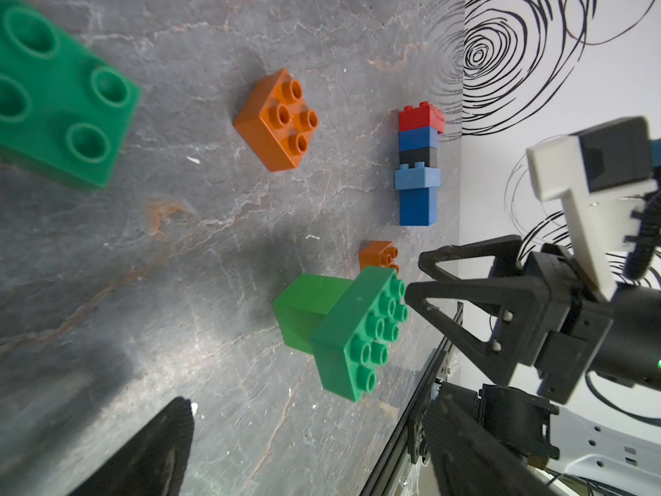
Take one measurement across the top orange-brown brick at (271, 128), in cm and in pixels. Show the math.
Actual size ≈ 3.6 cm
Edge pixels: (250, 146), (305, 102)
Apparent size = √((305 - 250)² + (146 - 102)²) = 70 px
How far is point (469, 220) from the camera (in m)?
0.638
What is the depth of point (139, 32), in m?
0.100
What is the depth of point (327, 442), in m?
0.218
